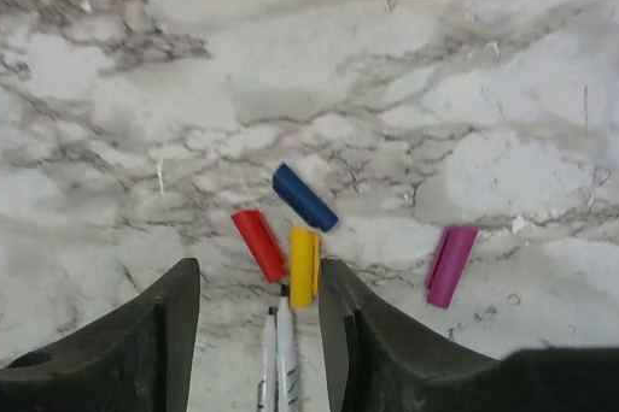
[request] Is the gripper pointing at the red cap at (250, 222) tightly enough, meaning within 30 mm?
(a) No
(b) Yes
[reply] a
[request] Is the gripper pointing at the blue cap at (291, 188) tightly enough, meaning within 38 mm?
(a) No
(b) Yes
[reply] a
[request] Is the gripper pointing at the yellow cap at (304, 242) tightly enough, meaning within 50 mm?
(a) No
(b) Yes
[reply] a
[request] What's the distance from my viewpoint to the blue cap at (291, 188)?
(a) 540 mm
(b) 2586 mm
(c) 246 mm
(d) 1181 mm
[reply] c
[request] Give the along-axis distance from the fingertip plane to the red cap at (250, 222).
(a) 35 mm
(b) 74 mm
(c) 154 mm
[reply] b
